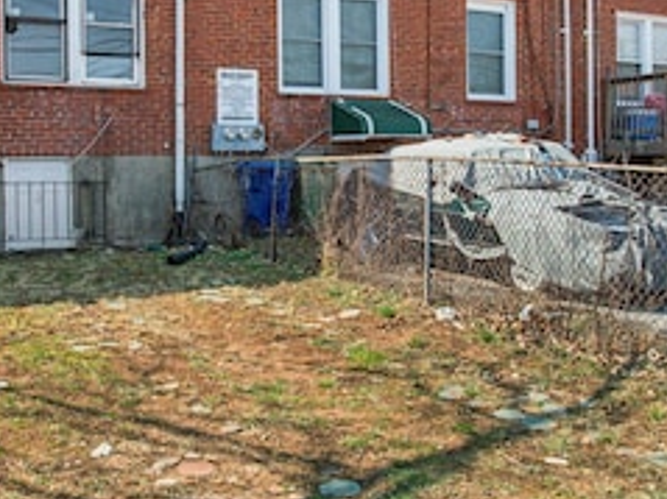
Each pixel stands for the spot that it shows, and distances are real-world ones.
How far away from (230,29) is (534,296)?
753cm

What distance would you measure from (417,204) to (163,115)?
5486mm

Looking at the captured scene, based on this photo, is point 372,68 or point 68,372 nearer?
point 68,372

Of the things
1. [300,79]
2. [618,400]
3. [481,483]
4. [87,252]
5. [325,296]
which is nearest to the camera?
[481,483]

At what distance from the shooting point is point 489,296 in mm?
7084

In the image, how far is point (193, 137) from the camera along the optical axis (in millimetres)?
12758

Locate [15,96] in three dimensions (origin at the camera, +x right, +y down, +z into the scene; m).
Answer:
(-3.97, -1.93, 11.58)

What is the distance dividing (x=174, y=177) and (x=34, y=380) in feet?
23.9

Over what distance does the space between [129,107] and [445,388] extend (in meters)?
8.08

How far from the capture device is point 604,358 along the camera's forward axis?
598cm

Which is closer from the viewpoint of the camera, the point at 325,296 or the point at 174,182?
the point at 325,296

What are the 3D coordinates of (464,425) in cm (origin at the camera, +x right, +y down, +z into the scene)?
(65, 85, 482)

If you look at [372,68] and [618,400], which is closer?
[618,400]

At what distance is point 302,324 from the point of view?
7089 mm

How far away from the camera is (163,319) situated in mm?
7359

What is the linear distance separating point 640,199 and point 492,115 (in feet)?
29.2

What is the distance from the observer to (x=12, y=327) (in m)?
6.99

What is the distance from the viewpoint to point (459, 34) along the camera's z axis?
50.1ft

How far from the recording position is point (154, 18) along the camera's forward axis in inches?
487

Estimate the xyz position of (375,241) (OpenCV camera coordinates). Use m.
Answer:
(0.37, -0.10, 8.41)

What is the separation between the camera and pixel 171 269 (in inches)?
393

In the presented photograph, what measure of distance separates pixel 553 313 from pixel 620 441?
6.31 feet

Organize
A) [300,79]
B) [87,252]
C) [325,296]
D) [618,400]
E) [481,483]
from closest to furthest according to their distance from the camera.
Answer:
[481,483], [618,400], [325,296], [87,252], [300,79]
